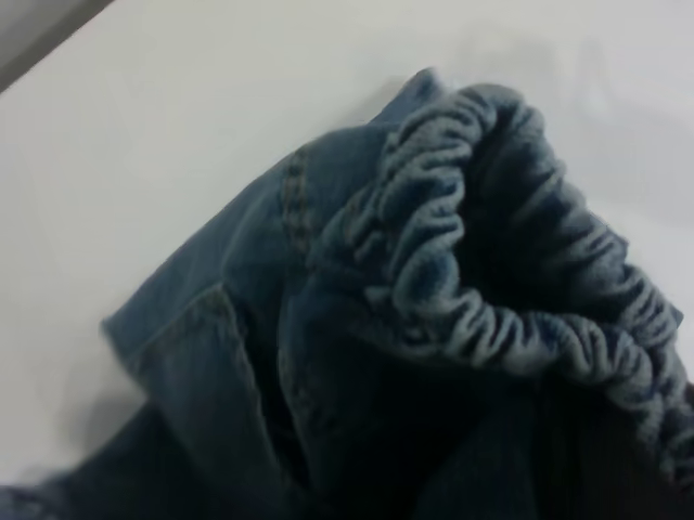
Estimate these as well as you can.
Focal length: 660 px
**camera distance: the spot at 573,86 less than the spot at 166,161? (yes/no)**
no

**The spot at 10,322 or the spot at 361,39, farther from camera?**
the spot at 361,39

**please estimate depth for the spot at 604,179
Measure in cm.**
41.4 centimetres

